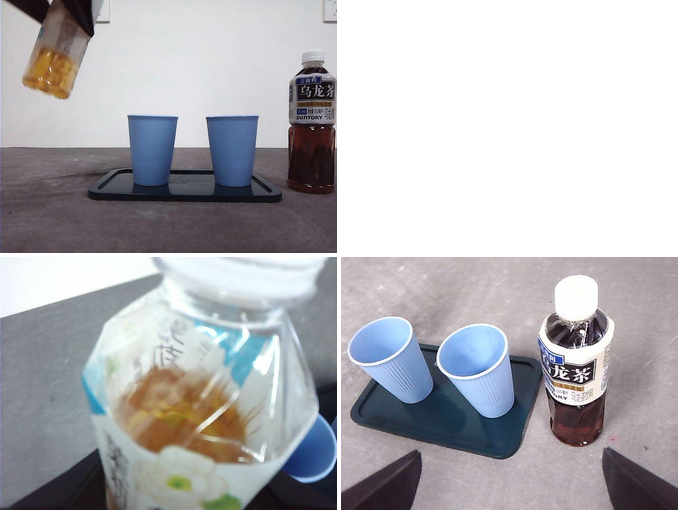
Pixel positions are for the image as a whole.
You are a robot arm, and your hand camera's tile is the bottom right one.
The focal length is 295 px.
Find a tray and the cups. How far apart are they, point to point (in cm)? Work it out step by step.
Tray: pixel (448, 421), depth ≈ 41.0 cm
Cups: pixel (391, 359), depth ≈ 35.2 cm
Offset across the image ≈ 9.7 cm
Depth offset = 41.0 - 35.2 = 5.8 cm
Total distance = √(offset across the image² + depth offset²) = √(9.7² + 5.8²) = 11.3 cm
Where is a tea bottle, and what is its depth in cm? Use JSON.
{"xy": [576, 369], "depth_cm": 23.8}
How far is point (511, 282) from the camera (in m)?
0.568
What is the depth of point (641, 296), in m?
0.484
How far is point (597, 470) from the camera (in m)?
0.340
